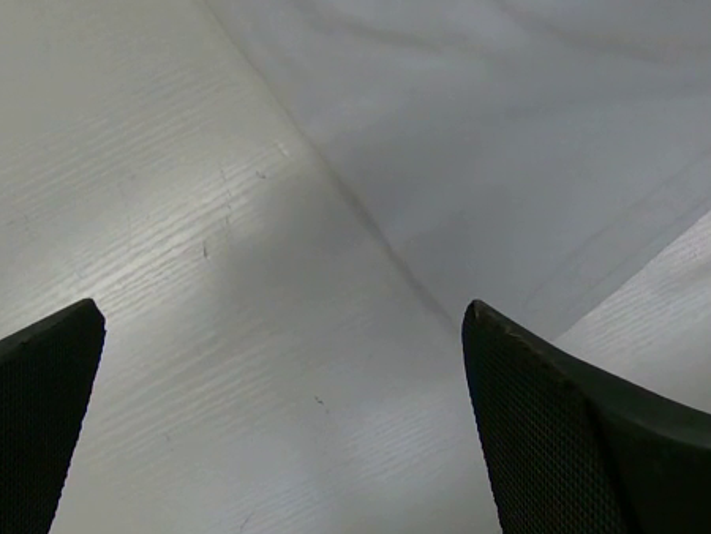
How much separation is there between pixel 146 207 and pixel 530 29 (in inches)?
8.89

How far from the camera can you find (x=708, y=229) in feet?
1.179

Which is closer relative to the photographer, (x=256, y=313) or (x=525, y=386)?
(x=525, y=386)

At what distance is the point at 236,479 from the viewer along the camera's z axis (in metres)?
0.340

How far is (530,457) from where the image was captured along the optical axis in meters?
0.108

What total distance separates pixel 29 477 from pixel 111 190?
0.235m

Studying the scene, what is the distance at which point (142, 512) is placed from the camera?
33.5 cm

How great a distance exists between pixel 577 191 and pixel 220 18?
213 millimetres

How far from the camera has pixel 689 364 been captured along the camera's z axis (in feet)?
1.201

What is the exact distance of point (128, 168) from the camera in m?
0.316

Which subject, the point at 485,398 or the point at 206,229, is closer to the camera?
the point at 485,398

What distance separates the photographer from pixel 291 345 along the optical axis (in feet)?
1.103

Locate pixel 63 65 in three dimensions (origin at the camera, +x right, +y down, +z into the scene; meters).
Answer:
(-0.152, -0.105, 0.307)

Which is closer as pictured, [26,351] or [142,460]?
[26,351]

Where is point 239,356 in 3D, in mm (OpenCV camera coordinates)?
(-63, 48, 333)

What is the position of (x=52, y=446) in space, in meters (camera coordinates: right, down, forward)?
(-0.058, 0.035, 0.116)

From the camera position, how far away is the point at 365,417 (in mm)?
345

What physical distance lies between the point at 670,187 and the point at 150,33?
11.56 inches

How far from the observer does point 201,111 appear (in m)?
0.318

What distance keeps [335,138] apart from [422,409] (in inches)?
6.12

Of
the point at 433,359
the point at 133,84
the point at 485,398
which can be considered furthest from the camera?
the point at 433,359

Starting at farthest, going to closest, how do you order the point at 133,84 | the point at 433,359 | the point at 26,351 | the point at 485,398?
the point at 433,359 → the point at 133,84 → the point at 485,398 → the point at 26,351

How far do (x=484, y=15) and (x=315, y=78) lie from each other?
0.316ft
